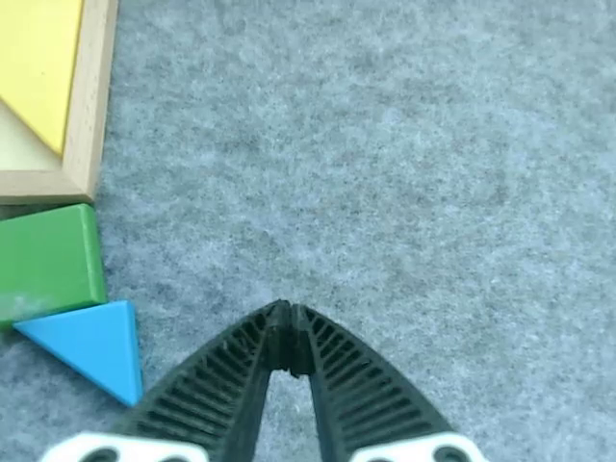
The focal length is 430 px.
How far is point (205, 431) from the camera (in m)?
0.081
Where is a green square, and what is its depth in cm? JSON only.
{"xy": [50, 249], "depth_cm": 14.0}
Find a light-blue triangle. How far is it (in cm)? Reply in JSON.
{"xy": [92, 339], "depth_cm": 13.4}
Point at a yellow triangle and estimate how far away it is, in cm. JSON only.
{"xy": [39, 29], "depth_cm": 16.4}
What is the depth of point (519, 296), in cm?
15.2
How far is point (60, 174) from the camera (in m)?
0.148
